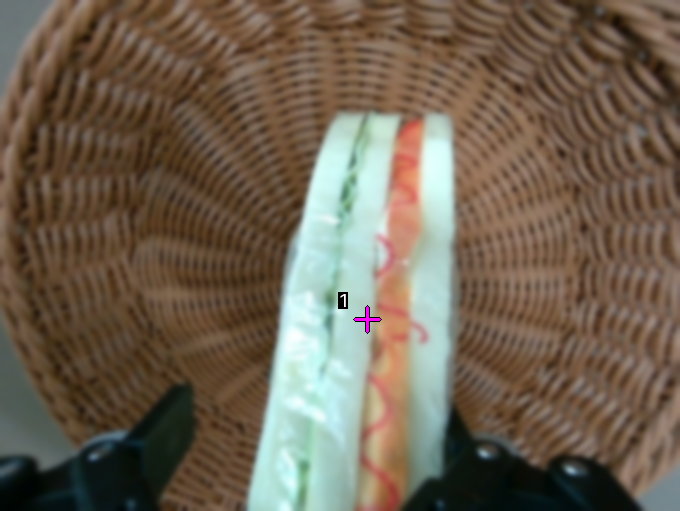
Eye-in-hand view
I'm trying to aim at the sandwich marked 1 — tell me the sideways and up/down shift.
right 1.9 cm, then up 4.2 cm
